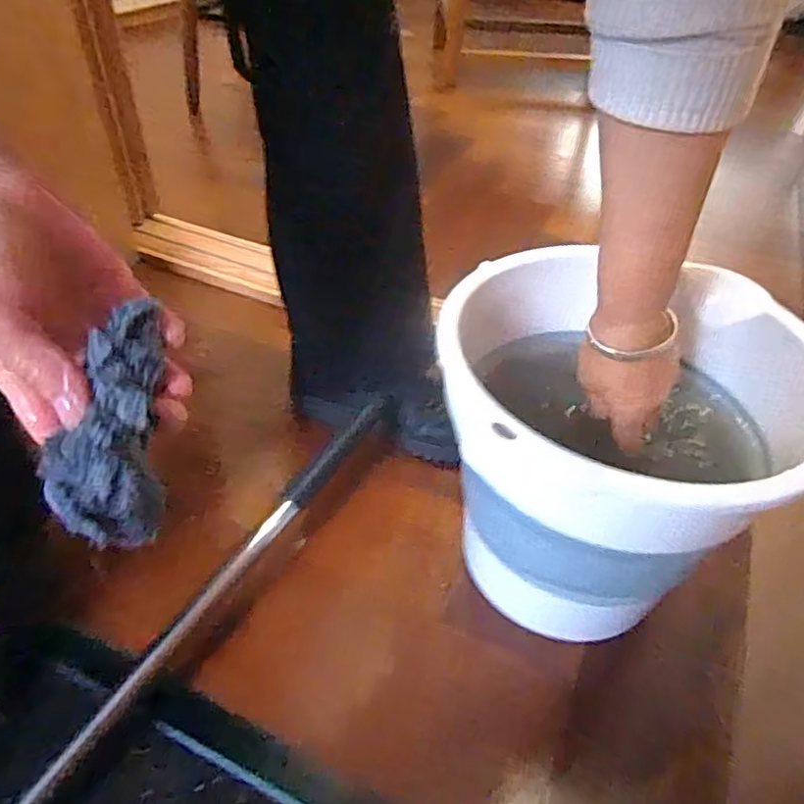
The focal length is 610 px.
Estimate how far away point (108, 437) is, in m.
0.242
